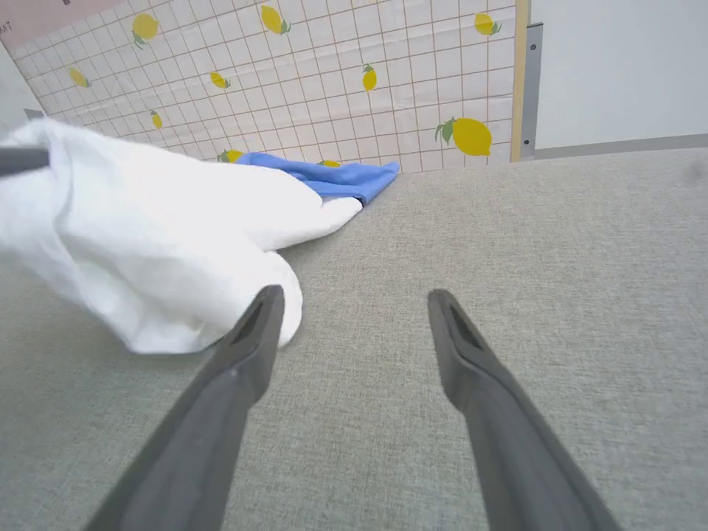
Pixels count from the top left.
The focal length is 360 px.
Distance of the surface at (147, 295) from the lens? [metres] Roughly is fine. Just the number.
0.18
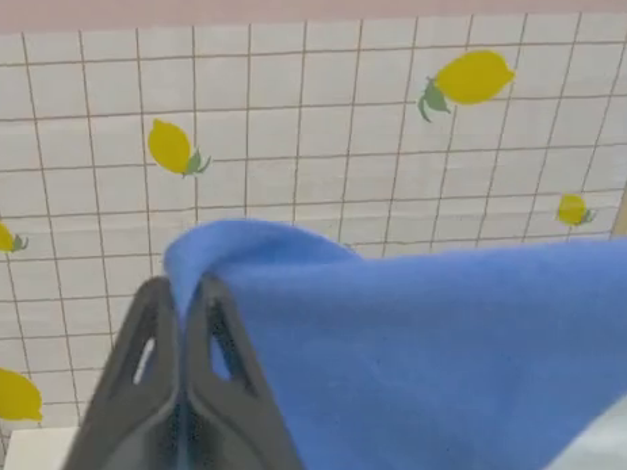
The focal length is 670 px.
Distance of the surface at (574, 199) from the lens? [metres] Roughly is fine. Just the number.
0.76
